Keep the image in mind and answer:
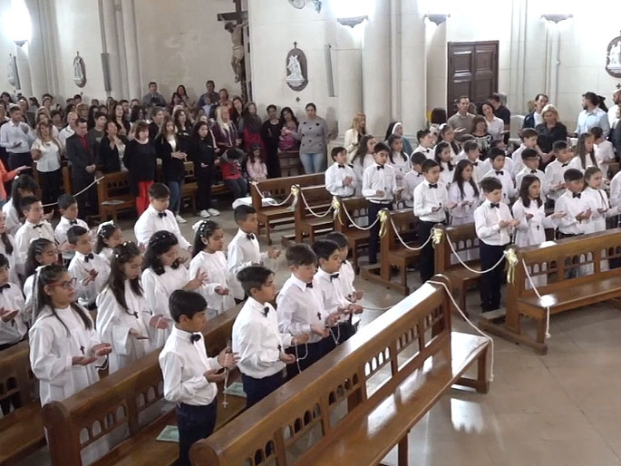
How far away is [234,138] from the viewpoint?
13.1 m

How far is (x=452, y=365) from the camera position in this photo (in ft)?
17.5

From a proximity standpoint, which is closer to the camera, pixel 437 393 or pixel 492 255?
pixel 437 393

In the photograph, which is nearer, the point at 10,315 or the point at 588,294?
the point at 10,315

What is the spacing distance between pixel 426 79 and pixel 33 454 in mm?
9431

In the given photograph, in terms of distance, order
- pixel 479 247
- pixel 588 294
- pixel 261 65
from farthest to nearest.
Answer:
1. pixel 261 65
2. pixel 479 247
3. pixel 588 294

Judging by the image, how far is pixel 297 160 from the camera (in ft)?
44.0

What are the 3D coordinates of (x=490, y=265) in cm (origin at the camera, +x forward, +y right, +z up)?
(737, 172, -31)

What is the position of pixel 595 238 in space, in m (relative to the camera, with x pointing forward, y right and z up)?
(7.01, 2.59, -0.05)

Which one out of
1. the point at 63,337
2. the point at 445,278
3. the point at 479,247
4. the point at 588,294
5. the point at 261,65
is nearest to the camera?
the point at 63,337

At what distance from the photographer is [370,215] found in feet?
30.6

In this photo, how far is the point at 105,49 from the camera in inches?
659

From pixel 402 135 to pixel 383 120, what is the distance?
1.81 ft

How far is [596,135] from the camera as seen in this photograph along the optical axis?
978 centimetres

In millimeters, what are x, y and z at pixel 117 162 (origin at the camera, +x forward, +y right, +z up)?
(11621, -2949, 1073)

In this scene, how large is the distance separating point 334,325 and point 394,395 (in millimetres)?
756

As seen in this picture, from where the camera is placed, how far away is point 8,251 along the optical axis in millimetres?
6721

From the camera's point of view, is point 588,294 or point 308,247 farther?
point 588,294

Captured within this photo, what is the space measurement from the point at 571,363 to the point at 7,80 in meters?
17.6

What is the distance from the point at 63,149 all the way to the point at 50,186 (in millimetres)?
644

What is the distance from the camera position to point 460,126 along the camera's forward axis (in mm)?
11390

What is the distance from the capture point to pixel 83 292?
6.43m

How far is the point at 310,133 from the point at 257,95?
2.21 metres
